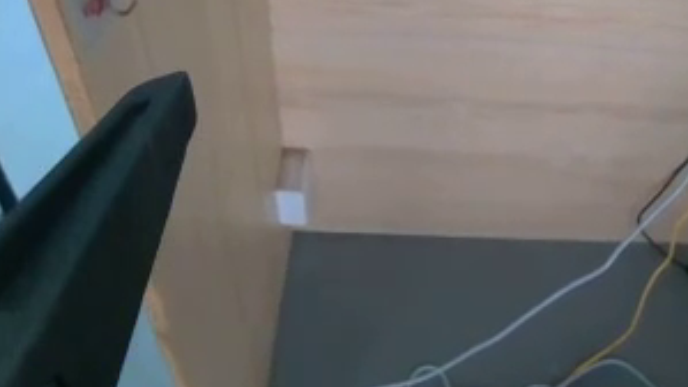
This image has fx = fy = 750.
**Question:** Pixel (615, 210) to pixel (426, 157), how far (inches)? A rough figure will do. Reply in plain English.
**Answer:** approx 13 inches

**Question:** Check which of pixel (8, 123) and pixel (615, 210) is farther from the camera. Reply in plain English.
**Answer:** Pixel (8, 123).

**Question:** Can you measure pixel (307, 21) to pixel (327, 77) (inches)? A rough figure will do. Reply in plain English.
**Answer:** Just about 4 inches.

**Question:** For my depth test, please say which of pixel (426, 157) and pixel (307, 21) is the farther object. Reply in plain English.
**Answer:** Pixel (426, 157), I'd say.

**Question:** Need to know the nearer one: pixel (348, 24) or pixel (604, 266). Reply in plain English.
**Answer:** That's pixel (348, 24).

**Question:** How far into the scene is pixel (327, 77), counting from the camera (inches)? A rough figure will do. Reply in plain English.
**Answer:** It's roughly 40 inches from the lens.

